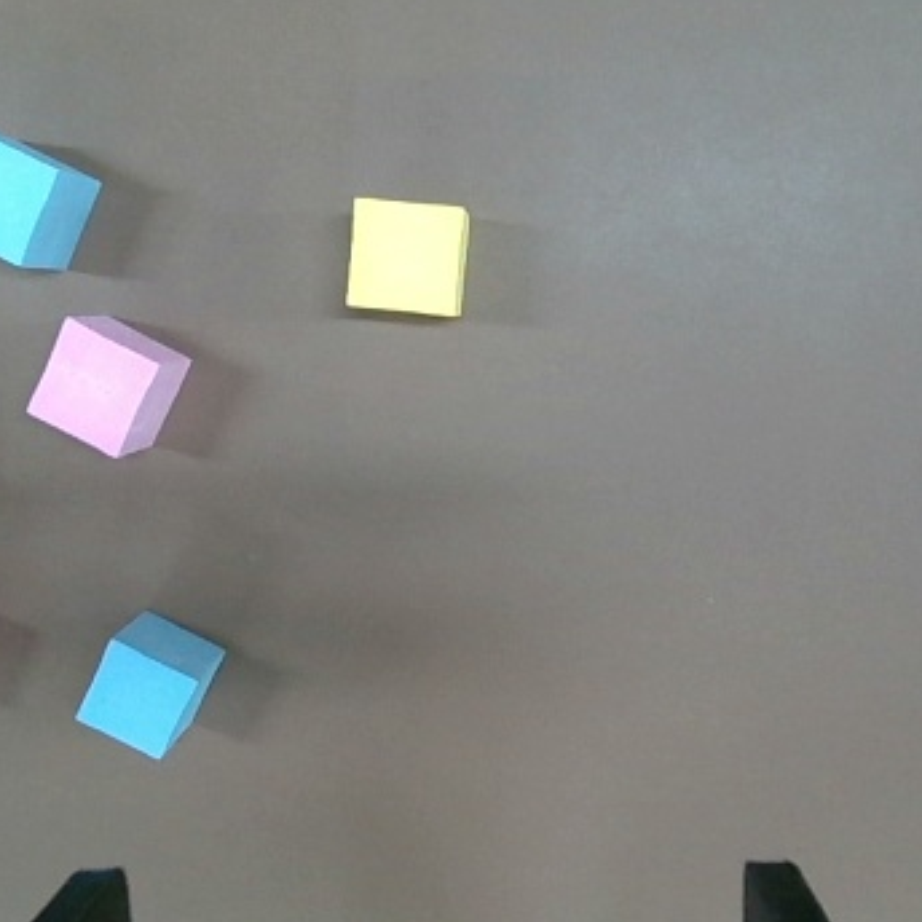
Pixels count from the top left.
What's the spatial distance between the light blue block at pixel (9, 199) and the yellow block at pixel (408, 245)? (in centimeters)
=> 23
Before the grasp: does the yellow block at pixel (408, 245) fit within a 2.9 cm grip aperture? True or false?
=> False
Can you tell how far the yellow block at pixel (408, 245) is from the camera? (in centimeters)
=> 58
